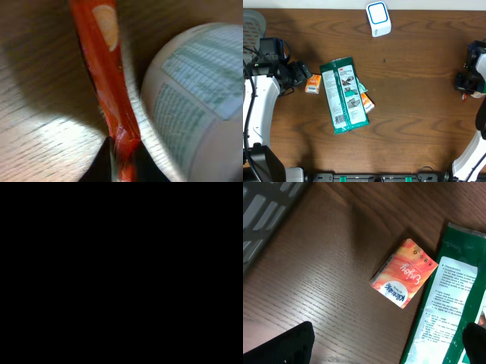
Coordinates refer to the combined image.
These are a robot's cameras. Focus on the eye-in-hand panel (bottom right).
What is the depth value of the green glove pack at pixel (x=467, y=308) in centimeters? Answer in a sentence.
Along the camera's viewing axis, the green glove pack at pixel (x=467, y=308) is 22.1 centimetres out.
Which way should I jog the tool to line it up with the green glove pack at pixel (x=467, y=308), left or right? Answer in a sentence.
Compared with the jaws, the green glove pack at pixel (x=467, y=308) is off to the right.
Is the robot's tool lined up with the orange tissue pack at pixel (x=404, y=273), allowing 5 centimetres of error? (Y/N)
Y.
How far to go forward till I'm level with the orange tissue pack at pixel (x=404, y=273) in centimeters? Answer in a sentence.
Looking down the gripper's axis, the fingertips are behind the orange tissue pack at pixel (x=404, y=273) by 11.1 centimetres.
